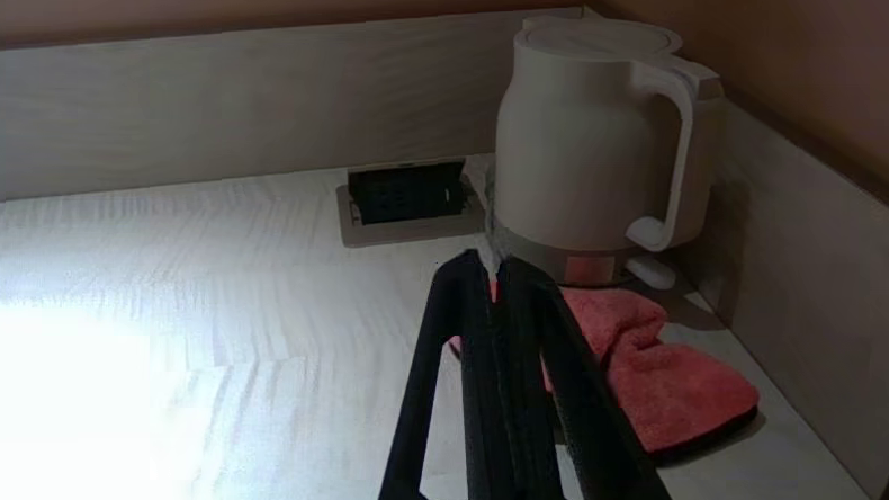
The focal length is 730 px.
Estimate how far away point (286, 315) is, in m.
0.573
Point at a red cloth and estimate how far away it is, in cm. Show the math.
Location: (685, 396)
Edge pixels: (624, 290), (710, 436)
Apparent size = sqrt((710 - 624)**2 + (436 - 290)**2) = 169 px
Physical size ~ 10.9 cm
Depth = focal length * physical size / apparent size = 730 * 10.9 / 169 = 47.1 cm
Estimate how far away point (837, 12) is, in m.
0.411
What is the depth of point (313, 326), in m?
0.561
